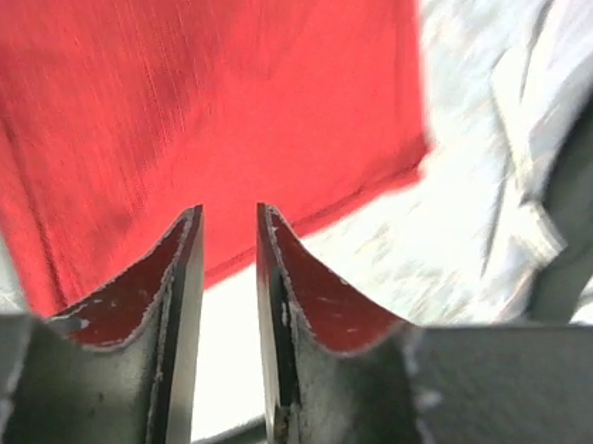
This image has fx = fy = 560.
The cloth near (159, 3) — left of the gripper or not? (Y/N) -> Y.
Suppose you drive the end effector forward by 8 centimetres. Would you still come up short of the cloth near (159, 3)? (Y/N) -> Y.
